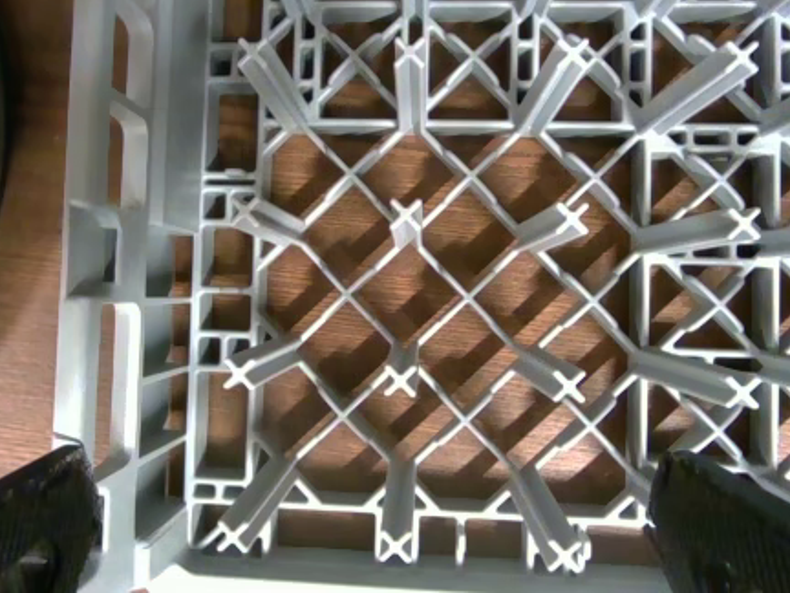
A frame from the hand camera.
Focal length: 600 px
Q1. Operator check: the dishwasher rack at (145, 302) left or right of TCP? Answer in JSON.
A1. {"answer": "left"}

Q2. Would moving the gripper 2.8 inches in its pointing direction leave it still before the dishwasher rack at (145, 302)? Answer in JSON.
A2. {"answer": true}

